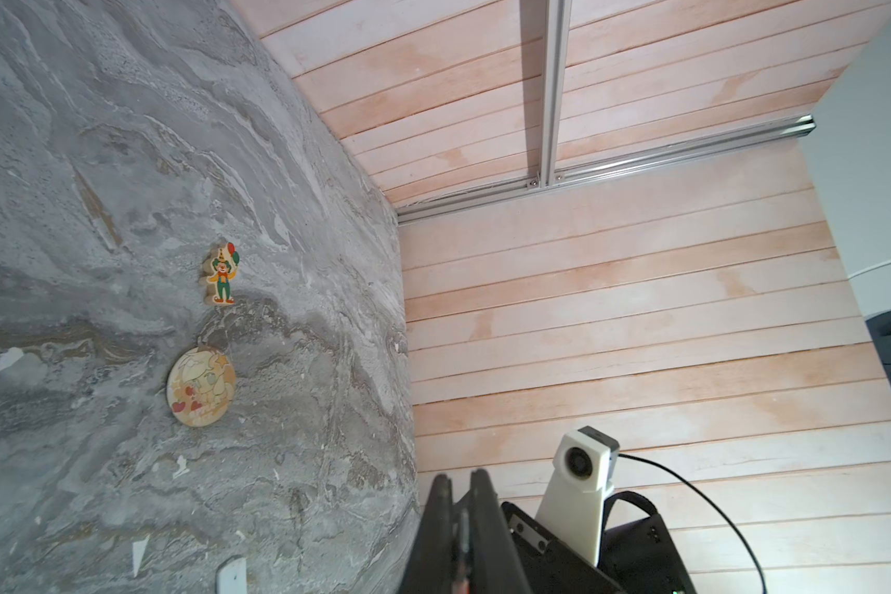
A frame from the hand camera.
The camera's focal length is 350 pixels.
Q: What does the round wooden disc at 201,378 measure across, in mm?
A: A gripper closing on the round wooden disc at 201,378 needs an opening of about 50 mm.
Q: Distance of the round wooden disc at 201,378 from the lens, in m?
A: The round wooden disc at 201,378 has a depth from the camera of 0.272 m.
